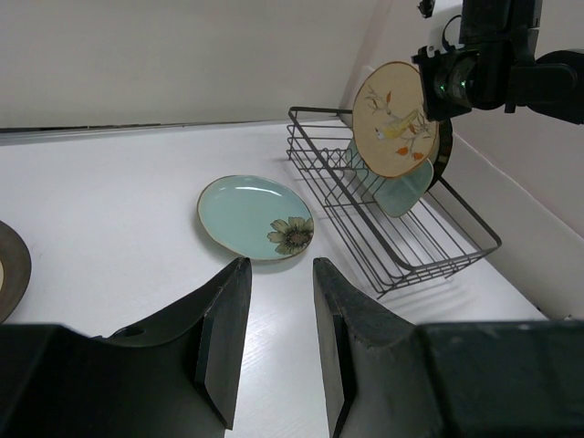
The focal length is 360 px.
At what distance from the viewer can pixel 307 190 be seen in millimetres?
713

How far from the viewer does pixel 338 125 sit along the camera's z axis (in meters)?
0.969

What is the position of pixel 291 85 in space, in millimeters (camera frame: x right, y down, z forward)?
(-7, -335, 858)

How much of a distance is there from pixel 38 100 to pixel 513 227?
35.99 inches

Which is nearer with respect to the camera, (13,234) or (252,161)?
(13,234)

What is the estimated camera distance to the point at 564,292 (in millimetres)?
696

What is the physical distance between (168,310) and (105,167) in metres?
0.574

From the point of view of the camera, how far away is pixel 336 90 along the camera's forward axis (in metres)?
0.966

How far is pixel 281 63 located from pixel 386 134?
31.8 centimetres

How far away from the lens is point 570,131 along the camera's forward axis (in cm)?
63.0

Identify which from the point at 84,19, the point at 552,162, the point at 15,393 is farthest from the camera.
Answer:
the point at 552,162

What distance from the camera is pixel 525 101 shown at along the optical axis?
0.345 meters

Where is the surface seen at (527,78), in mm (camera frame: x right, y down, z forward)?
(221, -139, 335)

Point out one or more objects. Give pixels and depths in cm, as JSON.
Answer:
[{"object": "leaning rounded-rectangular pale-teal speckled plate", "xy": [400, 194], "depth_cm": 68.1}, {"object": "round cream floral plate", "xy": [392, 119], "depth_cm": 62.6}]

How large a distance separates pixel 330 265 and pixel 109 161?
575 mm

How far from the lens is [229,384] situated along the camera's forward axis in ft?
0.343

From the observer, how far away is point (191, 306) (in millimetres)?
91

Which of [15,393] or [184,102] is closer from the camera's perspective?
[15,393]
